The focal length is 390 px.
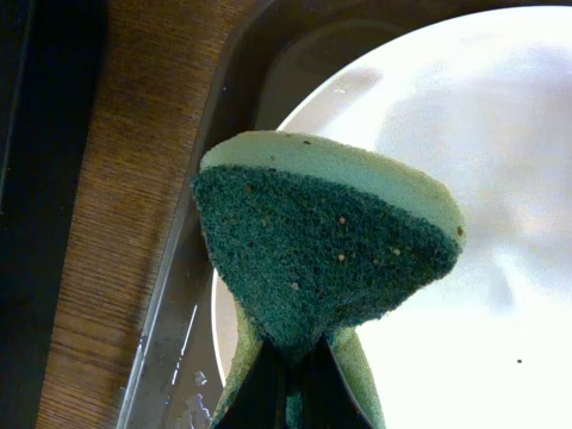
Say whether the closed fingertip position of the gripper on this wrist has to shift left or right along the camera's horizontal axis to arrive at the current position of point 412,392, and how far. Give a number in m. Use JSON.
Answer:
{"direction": "right", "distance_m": 0.046}

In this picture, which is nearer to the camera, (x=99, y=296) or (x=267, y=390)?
(x=267, y=390)

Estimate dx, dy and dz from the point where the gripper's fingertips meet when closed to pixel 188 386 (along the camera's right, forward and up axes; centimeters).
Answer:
(-4.3, 6.7, -3.8)

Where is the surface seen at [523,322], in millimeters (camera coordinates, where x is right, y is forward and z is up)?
(84, 134, -38)

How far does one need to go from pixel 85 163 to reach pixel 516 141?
0.540 feet

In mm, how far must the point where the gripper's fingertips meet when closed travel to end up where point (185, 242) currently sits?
77

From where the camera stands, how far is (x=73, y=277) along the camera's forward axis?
16.7 cm

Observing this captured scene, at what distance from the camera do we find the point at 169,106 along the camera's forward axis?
0.152 meters

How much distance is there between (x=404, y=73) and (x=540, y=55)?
0.143 ft

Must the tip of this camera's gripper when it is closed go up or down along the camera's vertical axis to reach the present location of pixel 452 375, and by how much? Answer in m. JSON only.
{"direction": "down", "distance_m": 0.026}

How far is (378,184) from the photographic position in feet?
0.237

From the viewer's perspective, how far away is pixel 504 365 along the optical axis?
0.449 feet

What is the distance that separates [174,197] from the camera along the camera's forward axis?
155 mm

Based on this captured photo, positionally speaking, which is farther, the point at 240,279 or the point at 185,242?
the point at 185,242

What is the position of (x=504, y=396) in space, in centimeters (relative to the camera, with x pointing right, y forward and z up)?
(8.0, 13.8, -6.7)

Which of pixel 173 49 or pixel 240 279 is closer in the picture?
pixel 240 279

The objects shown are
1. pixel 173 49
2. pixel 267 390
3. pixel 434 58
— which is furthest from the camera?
pixel 173 49

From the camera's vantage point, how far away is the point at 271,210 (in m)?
0.072

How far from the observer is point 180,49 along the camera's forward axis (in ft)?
0.488

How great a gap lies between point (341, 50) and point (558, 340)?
12.8cm

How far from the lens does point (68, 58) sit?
0.436 ft

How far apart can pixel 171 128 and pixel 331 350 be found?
10.8 cm

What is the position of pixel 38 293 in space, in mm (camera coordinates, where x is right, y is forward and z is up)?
(-97, 153, -31)

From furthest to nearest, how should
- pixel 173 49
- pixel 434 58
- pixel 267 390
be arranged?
pixel 173 49 → pixel 434 58 → pixel 267 390

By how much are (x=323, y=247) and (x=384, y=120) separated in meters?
0.077

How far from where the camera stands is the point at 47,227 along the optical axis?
5.79 inches

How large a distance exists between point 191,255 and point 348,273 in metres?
0.095
